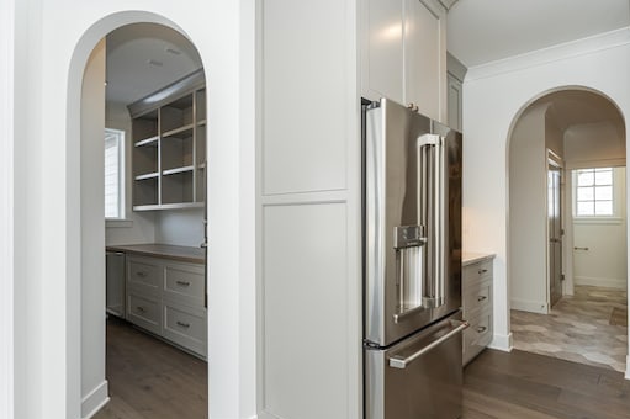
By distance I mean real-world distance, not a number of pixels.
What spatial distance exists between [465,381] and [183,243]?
334cm

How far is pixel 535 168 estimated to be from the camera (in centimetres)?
488

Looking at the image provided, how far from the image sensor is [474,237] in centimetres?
360

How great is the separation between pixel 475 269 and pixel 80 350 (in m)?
2.80

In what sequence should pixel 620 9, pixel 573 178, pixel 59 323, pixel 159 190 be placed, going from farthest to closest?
pixel 573 178 > pixel 159 190 > pixel 620 9 > pixel 59 323

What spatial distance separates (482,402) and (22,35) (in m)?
3.33

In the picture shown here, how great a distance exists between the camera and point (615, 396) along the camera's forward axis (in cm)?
250

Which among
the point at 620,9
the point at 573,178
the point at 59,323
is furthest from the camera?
the point at 573,178

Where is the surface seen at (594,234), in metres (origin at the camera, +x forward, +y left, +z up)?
(6.40, -4.93, -0.45)

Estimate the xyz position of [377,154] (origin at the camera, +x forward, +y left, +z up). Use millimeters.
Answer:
(1615, -274, 237)

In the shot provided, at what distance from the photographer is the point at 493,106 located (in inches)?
136

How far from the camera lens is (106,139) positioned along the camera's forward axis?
4803 millimetres

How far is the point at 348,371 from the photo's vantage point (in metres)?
1.65

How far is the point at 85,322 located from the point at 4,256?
75cm

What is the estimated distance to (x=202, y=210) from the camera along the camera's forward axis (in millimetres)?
4177

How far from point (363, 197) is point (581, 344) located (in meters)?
3.35

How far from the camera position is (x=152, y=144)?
4.72 meters

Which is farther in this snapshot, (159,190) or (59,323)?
(159,190)

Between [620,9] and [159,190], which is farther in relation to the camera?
[159,190]

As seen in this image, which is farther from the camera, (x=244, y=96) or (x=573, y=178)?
(x=573, y=178)

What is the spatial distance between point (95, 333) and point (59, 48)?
1664mm

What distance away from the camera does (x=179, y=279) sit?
11.2ft

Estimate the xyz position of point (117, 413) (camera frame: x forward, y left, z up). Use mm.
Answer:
(2388, 1228, -1275)
